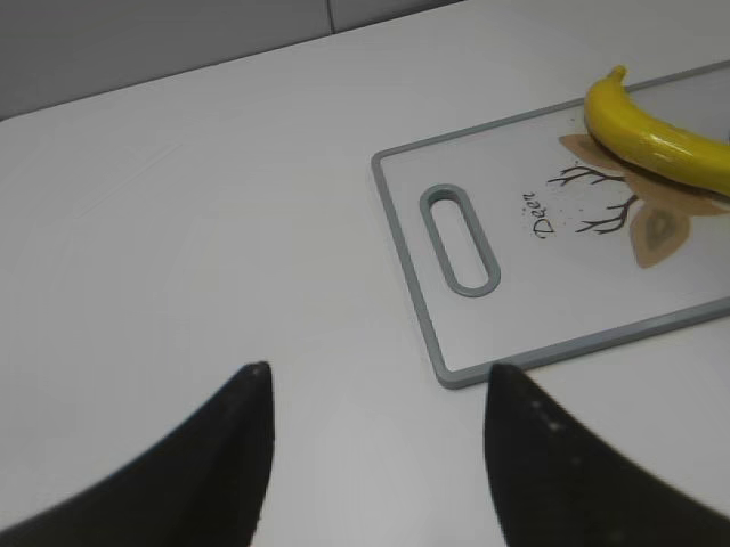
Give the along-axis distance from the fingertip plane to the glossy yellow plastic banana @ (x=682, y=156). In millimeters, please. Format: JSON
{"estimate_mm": 304}
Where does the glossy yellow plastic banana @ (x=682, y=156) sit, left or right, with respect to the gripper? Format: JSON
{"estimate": "right"}
